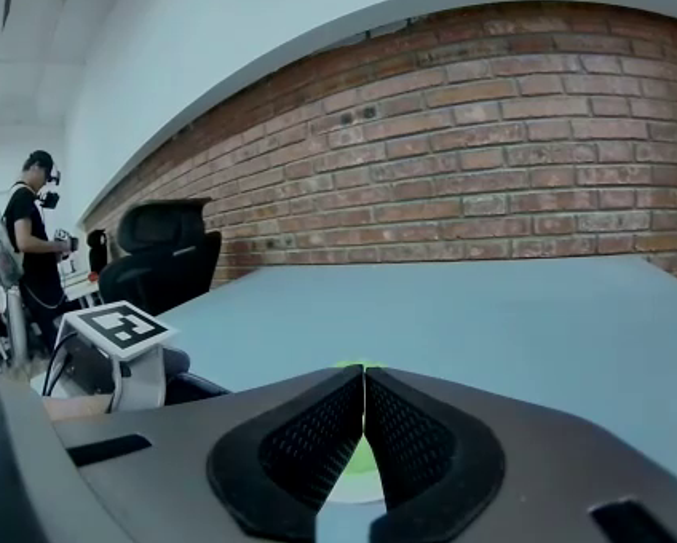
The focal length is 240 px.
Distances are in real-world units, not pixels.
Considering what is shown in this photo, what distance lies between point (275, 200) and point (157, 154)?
38.06 inches

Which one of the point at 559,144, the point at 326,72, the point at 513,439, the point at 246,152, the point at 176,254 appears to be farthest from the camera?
the point at 246,152

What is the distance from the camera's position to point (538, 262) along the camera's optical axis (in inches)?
18.43

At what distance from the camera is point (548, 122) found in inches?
14.83

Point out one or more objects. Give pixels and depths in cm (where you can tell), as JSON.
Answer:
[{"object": "brick wall", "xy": [492, 158], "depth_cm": 47.4}, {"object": "person", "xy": [31, 243]}]

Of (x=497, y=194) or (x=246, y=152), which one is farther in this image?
(x=246, y=152)

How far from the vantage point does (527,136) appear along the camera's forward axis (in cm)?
41.4

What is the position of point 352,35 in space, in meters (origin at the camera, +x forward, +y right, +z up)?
(0.485, 0.021, 0.644)

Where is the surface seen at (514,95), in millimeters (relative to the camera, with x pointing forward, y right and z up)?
(392, 413, 415)

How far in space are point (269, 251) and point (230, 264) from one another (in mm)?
263

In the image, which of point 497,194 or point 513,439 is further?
point 497,194

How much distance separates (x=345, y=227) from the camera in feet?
2.370

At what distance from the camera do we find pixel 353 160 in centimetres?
64.1

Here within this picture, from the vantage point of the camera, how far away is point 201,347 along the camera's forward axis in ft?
1.357

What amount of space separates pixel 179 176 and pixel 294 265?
0.821 meters

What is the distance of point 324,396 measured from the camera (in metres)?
0.085

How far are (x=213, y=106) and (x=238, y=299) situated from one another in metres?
0.754

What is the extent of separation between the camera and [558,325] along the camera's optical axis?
27.2 cm
